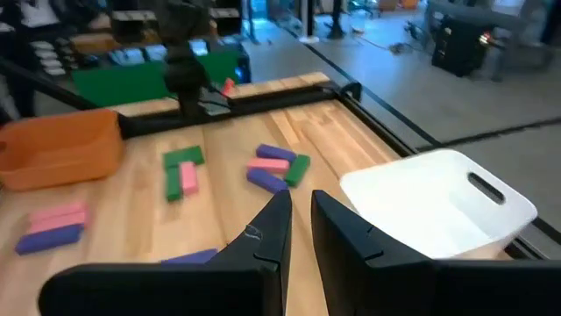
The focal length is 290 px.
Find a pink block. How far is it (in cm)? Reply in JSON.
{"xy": [277, 166], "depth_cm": 50.8}
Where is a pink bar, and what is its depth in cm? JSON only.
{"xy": [57, 222], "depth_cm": 42.6}
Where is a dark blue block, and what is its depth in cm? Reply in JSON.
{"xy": [38, 241], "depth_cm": 40.0}
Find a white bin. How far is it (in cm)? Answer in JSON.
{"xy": [415, 196], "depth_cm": 44.5}
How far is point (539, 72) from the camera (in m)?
2.891
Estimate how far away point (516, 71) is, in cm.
294.1
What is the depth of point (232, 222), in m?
0.429
